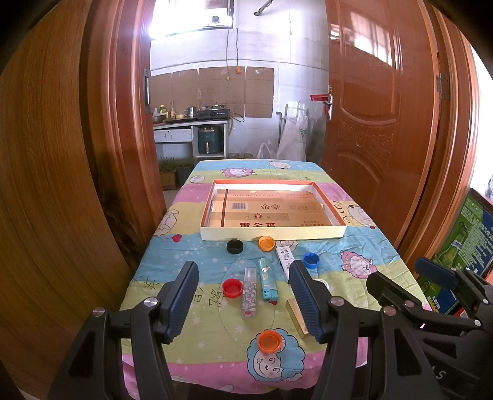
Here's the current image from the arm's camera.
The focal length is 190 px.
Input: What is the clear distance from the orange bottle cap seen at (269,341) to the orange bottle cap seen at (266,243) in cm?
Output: about 15.7 centimetres
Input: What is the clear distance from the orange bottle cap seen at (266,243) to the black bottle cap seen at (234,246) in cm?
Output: about 3.1 centimetres
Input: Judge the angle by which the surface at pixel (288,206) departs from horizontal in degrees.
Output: about 2°
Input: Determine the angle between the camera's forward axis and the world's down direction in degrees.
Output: about 61°
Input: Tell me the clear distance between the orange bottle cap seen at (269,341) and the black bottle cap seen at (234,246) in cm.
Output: about 15.8 centimetres
